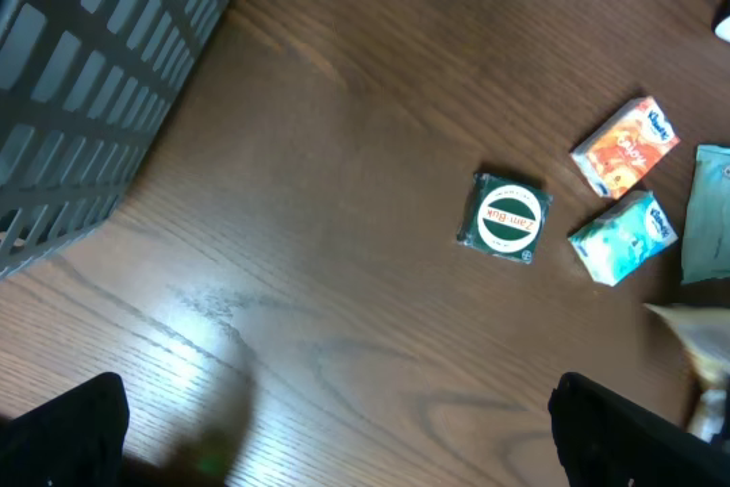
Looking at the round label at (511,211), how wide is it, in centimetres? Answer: roughly 5.4 cm
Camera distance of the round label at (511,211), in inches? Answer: The camera is 14.3 in from the round label at (511,211).
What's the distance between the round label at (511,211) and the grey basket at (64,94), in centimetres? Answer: Estimated: 31.8 cm.
